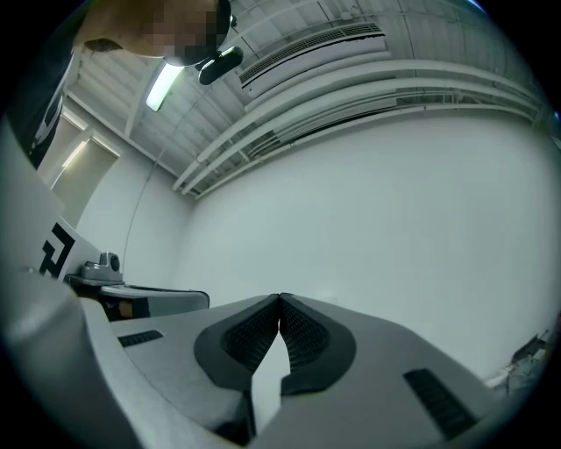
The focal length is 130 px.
Operator: What's the camera depth reading for pixel column 358, row 165 (feet)?
Robot: 2.6
Operator: What's the depth to pixel column 182, row 176 (feet)?
Robot: 5.5
Operator: Depth of pixel column 203, row 148 from the viewer (feet)?
Robot: 5.4
Operator: what is distance between pixel column 307, row 159 and pixel column 253, row 263
Answer in feet.
Robot: 3.2
Operator: What is the distance between the camera and pixel column 271, row 145 (feet)?
Robot: 4.4
Operator: Find which of pixel column 162, row 171 and pixel column 307, row 159 lies farther from the camera.
Robot: pixel column 162, row 171
Operator: Report the point-to-point distance between pixel column 358, row 165 and pixel column 271, row 145. Answer in feet.
Robot: 3.2
